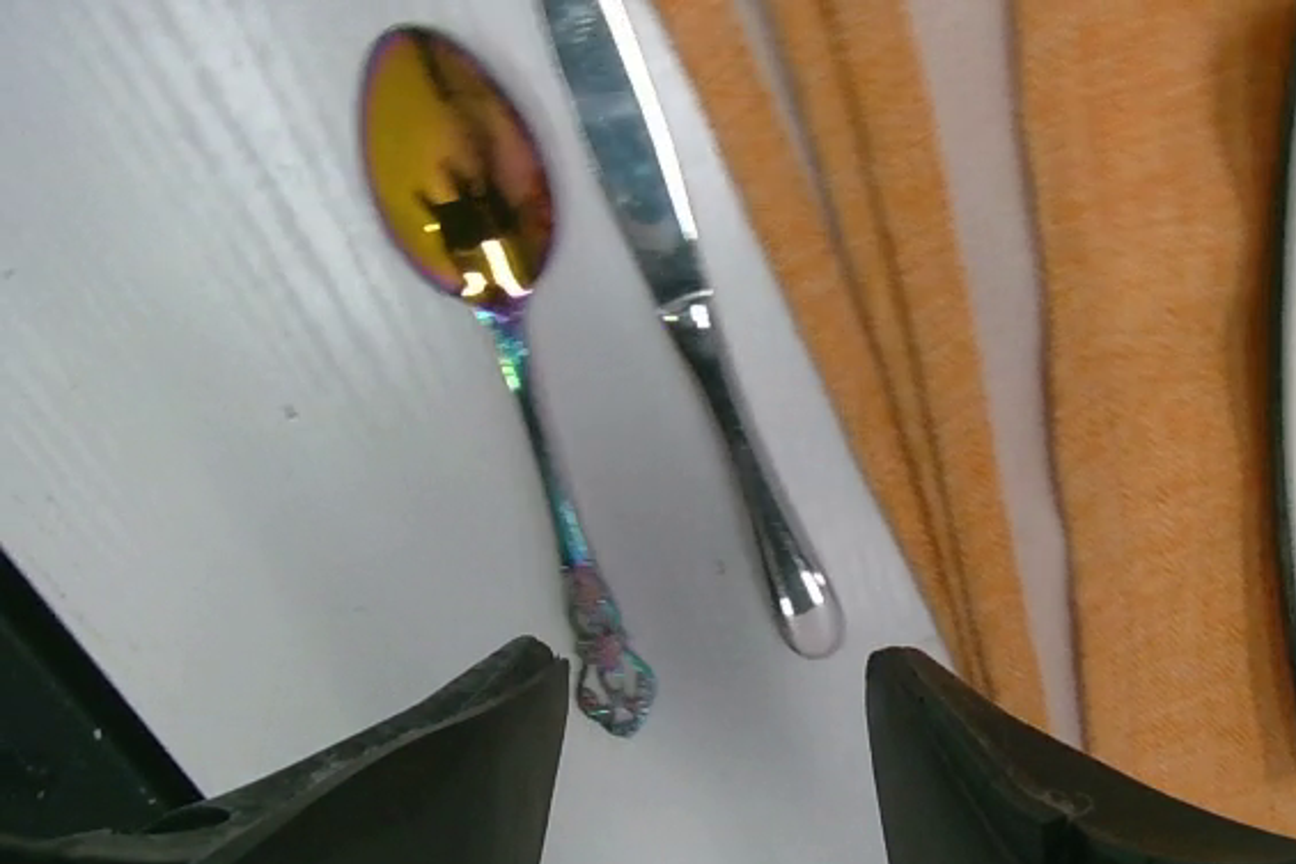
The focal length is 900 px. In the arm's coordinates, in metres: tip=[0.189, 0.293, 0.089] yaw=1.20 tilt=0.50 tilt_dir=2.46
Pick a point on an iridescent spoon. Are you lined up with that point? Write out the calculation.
Iridescent spoon: at (455, 173)
Spot straight below the gripper: (666, 504)
Gap right in the image: about -0.041 m
Gap up in the image: about 0.074 m
Image right, in the arm's axes = (cos(yaw), sin(yaw)) = (cos(1.20), sin(1.20)) = (0.362, 0.932)
Image up, in the arm's axes = (-sin(yaw), cos(yaw)) = (-0.932, 0.362)
Move = gap right * image right + gap up * image up = -0.041 * (0.362, 0.932) + 0.074 * (-0.932, 0.362) = (-0.084, -0.011) m
Target = tip + move = (0.189, 0.293) + (-0.084, -0.011) = (0.105, 0.282) m
Length of the move = sqrt((-0.084)^2 + (-0.011)^2) = 0.085 m
Lined up (within 0.02 m)? 0.085 >= 0.02, so no
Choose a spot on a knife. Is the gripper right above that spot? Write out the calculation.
Knife: at (592, 35)
Spot straight below the gripper: (666, 504)
Gap right in the image: about -0.014 m
Gap up in the image: about 0.099 m
Image right, in the arm's axes = (cos(yaw), sin(yaw)) = (cos(1.20), sin(1.20)) = (0.362, 0.932)
Image up, in the arm's axes = (-sin(yaw), cos(yaw)) = (-0.932, 0.362)
Move = gap right * image right + gap up * image up = -0.014 * (0.362, 0.932) + 0.099 * (-0.932, 0.362) = (-0.097, 0.023) m
Target = tip + move = (0.189, 0.293) + (-0.097, 0.023) = (0.092, 0.316) m
Length of the move = sqrt((-0.097)^2 + 0.023^2) = 0.100 m
Lined up (within 0.02 m)? 0.100 >= 0.02, so no
